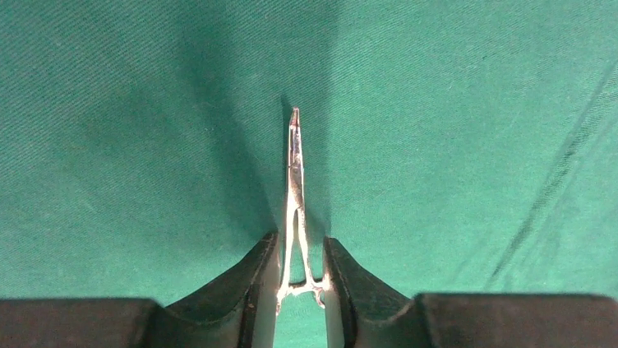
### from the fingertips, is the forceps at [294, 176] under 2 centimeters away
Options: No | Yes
No

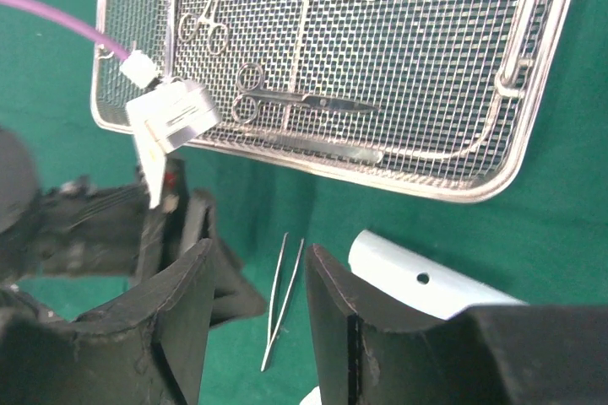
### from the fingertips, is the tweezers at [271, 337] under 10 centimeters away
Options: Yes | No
No

